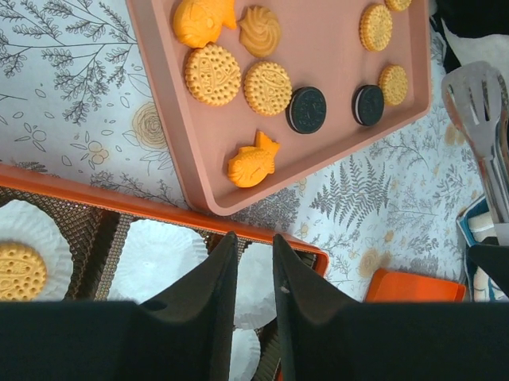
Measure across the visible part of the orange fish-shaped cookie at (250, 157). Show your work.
Physical size ≈ 3.4 cm
Edges: (240, 147), (266, 174)
Apparent size = √((266 - 240)² + (174 - 147)²) = 37 px
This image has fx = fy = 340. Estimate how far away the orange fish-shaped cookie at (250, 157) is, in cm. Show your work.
Distance = focal length × physical size / apparent size = 340 × 3.4 / 37 = 31.2 cm
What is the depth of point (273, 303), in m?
0.38
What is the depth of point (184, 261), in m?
0.32
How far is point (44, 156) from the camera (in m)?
0.24
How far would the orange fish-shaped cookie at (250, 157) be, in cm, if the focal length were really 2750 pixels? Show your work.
Distance = focal length × physical size / apparent size = 2750 × 3.4 / 37 = 252.7 cm
